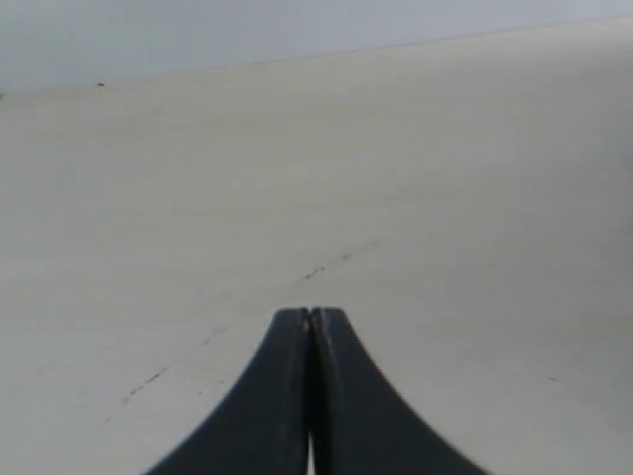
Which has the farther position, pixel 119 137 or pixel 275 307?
pixel 119 137

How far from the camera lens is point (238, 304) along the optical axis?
36.0 cm

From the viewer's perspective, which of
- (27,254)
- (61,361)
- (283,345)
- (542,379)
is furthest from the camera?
(27,254)

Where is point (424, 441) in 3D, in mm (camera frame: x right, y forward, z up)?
(13, 76, -25)

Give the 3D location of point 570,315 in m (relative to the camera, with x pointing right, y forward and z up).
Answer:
(0.135, 0.328, -0.041)

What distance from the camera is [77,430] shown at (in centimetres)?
30.3

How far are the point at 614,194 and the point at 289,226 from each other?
219mm

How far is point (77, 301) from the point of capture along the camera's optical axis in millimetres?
378

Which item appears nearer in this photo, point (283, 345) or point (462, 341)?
point (283, 345)

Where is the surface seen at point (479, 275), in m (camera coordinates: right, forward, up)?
(0.096, 0.359, -0.022)

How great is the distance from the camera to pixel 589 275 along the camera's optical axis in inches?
13.76

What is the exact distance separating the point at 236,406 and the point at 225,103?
534mm

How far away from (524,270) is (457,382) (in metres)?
0.094

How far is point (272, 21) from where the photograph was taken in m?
0.637

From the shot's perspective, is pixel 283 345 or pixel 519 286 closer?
pixel 283 345

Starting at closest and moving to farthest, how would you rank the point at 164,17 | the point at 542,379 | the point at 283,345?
1. the point at 283,345
2. the point at 542,379
3. the point at 164,17

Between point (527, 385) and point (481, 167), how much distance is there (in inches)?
7.80

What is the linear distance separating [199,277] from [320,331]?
288 mm

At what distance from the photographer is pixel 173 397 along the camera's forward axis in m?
0.312

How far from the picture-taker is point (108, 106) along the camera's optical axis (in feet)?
2.003

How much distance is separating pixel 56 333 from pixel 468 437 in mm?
237

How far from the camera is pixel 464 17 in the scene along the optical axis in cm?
64.5

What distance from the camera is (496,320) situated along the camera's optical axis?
1.083 feet
